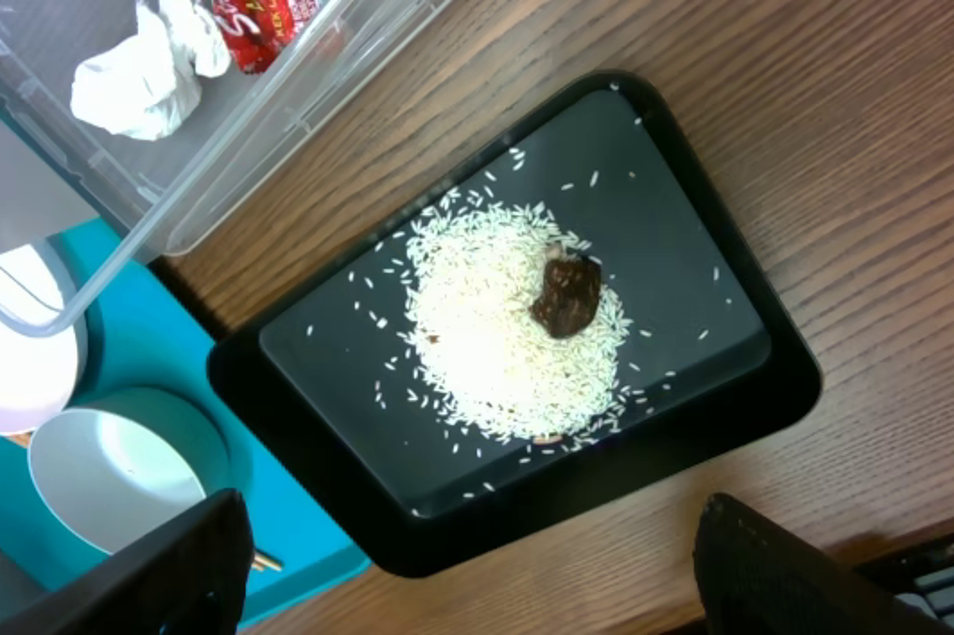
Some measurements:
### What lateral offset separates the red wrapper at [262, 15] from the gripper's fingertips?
About 3.6 inches to the left.

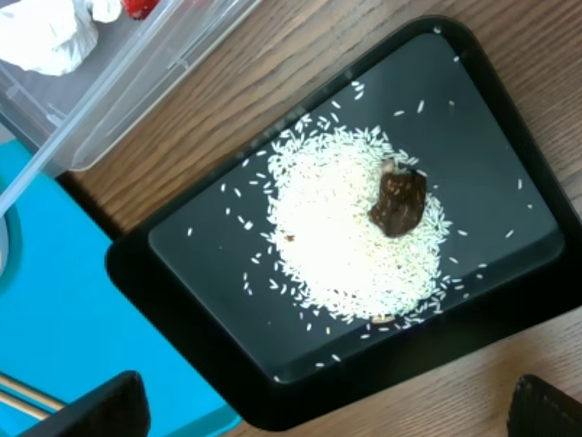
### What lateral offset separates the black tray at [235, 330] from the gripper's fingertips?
About 2.9 inches to the left.

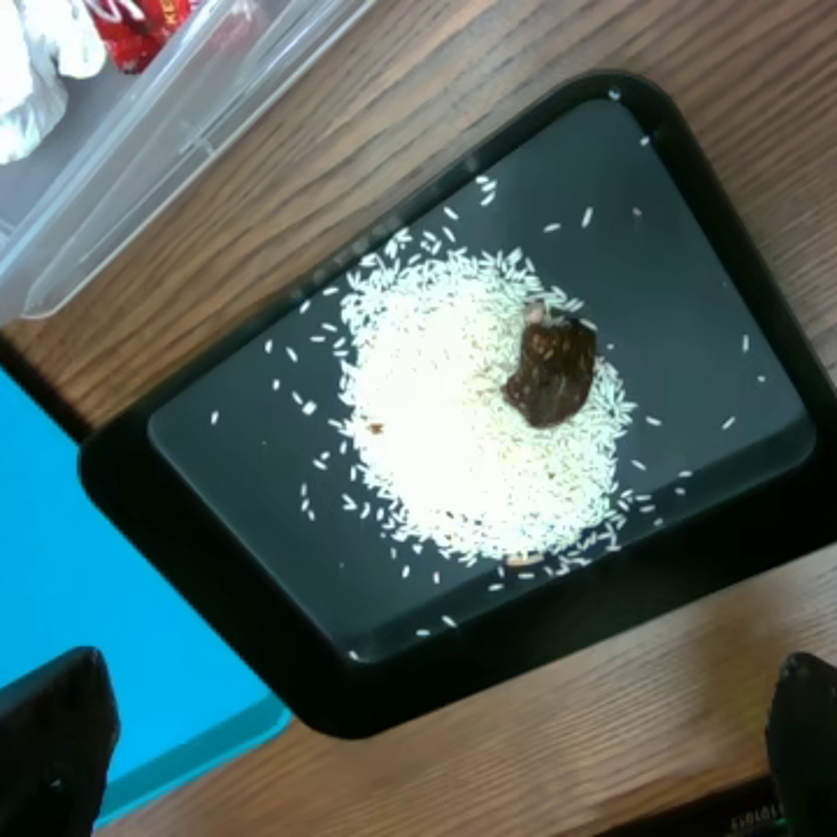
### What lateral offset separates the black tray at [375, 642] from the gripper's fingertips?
About 1.3 inches to the left.

